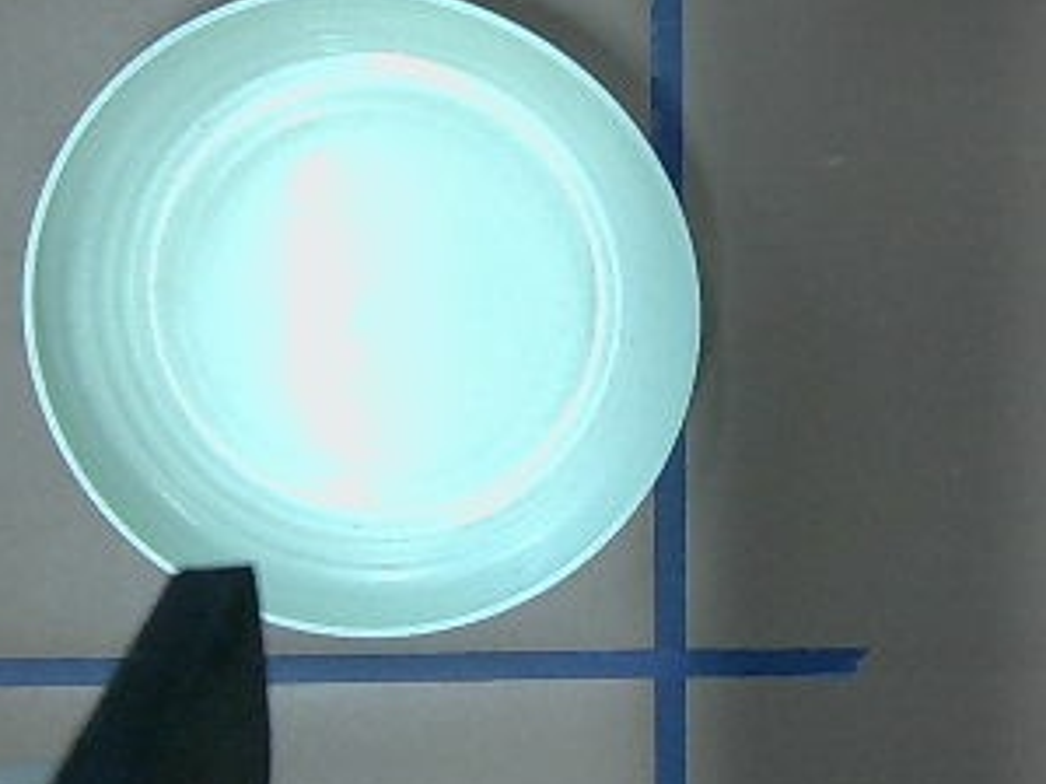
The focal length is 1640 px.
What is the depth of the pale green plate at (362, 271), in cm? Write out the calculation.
Actual size ≈ 19.7 cm
Edges: (57, 158), (668, 455)
Apparent size = sqrt((668 - 57)^2 + (455 - 158)^2) = 679 px
Depth = focal length * actual size / apparent size = 1640 * 19.7 / 679 = 47.6 cm
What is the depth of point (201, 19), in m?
0.453
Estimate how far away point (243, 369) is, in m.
0.494
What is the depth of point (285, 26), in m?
0.464
